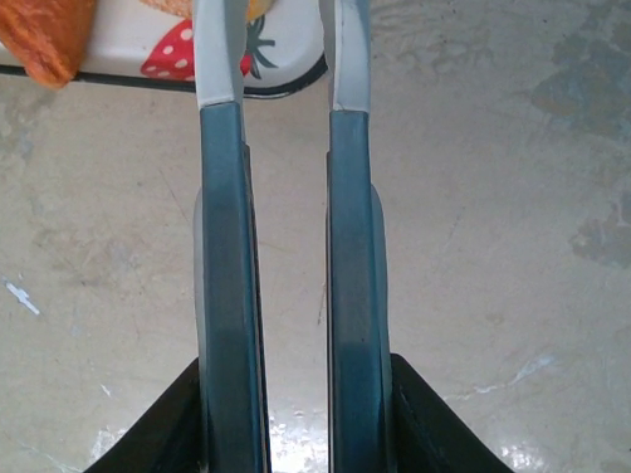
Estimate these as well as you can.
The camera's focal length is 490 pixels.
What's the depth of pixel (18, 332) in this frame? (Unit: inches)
About 13 in.
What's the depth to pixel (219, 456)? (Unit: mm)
About 76 mm.
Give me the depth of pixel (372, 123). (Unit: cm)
About 29 cm.
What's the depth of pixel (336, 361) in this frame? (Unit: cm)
About 8 cm.
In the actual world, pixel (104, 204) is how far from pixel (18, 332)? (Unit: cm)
About 11 cm.
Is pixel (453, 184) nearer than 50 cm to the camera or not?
Yes.
